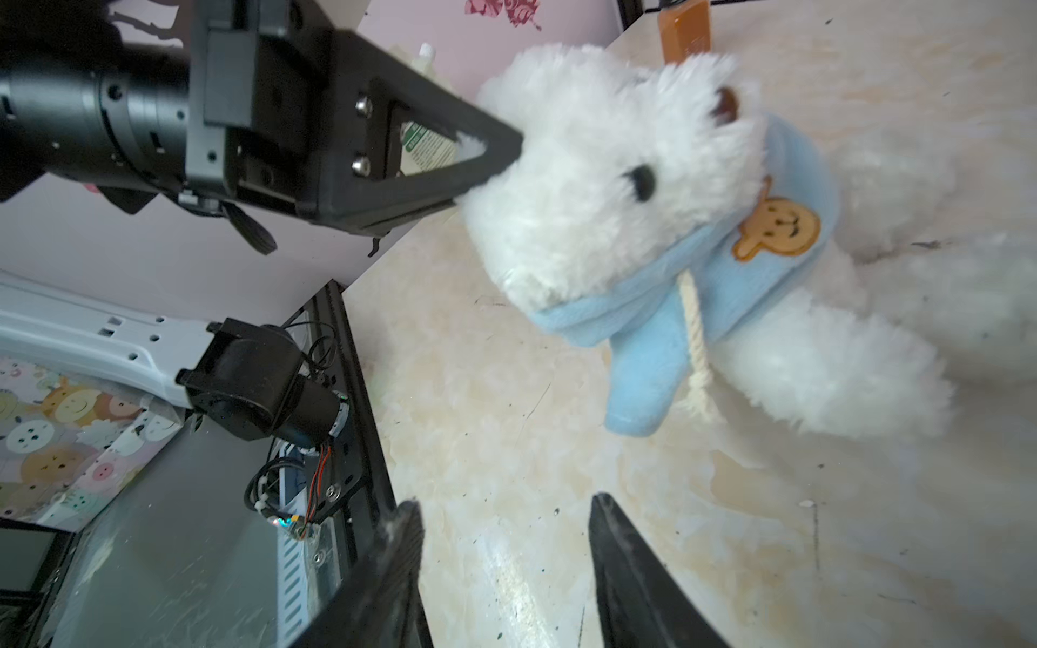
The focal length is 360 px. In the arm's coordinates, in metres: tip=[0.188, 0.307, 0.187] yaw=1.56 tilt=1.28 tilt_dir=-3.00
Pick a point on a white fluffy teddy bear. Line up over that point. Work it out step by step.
White fluffy teddy bear: pixel (589, 185)
Going straight down, the gripper lands at: (644, 606)
Error right in the image ~ 0.046 m, ignoring height (the point only appears left of the landing spot because of the viewpoint)
Error up in the image ~ 0.092 m
Image right, in the arm's axes = (cos(yaw), sin(yaw)) = (cos(1.56), sin(1.56)) = (0.011, 1.000)
Image up, in the arm's axes = (-sin(yaw), cos(yaw)) = (-1.000, 0.011)
Move = error right * image right + error up * image up = 0.046 * (0.011, 1.000) + 0.092 * (-1.000, 0.011) = (-0.091, 0.047) m
Target = tip + move = (0.188, 0.307) + (-0.091, 0.047) = (0.097, 0.354) m
Distance to move = sqrt((-0.091)**2 + 0.047**2) = 0.102 m
Lined up before moving (within 0.02 m)? 0.102 >= 0.02, so no
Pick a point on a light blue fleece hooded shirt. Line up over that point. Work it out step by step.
Light blue fleece hooded shirt: pixel (746, 292)
Going straight down, the gripper lands at: (644, 606)
Error right in the image ~ 0.091 m
Error up in the image ~ 0.081 m
Image right, in the arm's axes = (cos(yaw), sin(yaw)) = (cos(1.56), sin(1.56)) = (0.011, 1.000)
Image up, in the arm's axes = (-sin(yaw), cos(yaw)) = (-1.000, 0.011)
Move = error right * image right + error up * image up = 0.091 * (0.011, 1.000) + 0.081 * (-1.000, 0.011) = (-0.080, 0.092) m
Target = tip + move = (0.188, 0.307) + (-0.080, 0.092) = (0.108, 0.399) m
Distance to move = sqrt((-0.080)**2 + 0.092**2) = 0.122 m
Lined up before moving (within 0.02 m)? 0.122 >= 0.02, so no
